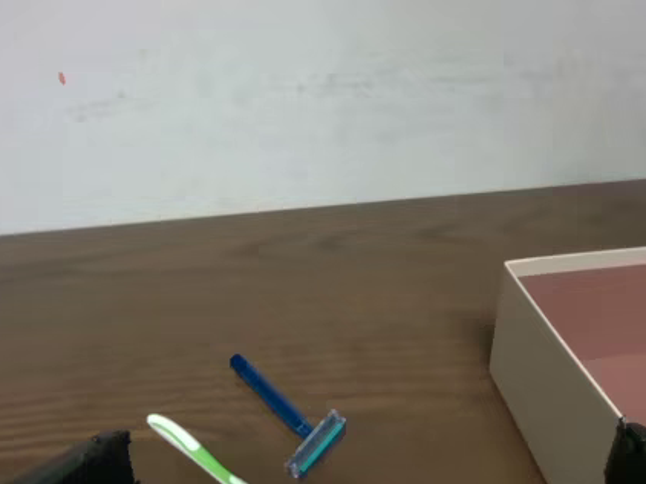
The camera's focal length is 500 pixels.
- Identify whether the blue razor is left or right of the gripper in the image. Format: JSON
- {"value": "left"}
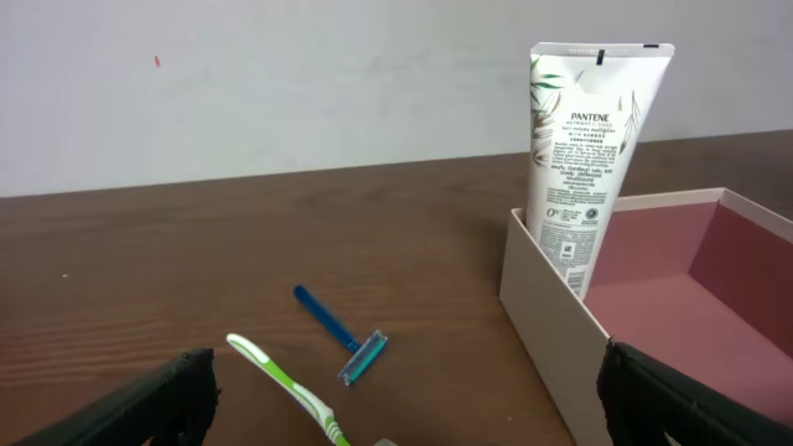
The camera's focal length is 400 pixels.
- Identify whether the white Pantene tube is left or right of the gripper in the image. Format: JSON
- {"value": "right"}
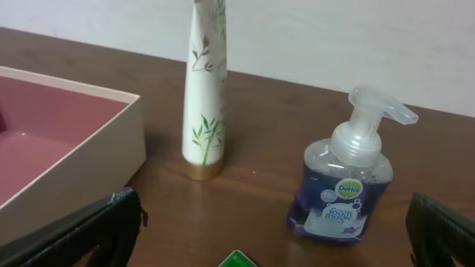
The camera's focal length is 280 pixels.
- Identify whether the bottle at x=347, y=169 is left or right of the gripper in the image. Format: JSON
- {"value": "right"}
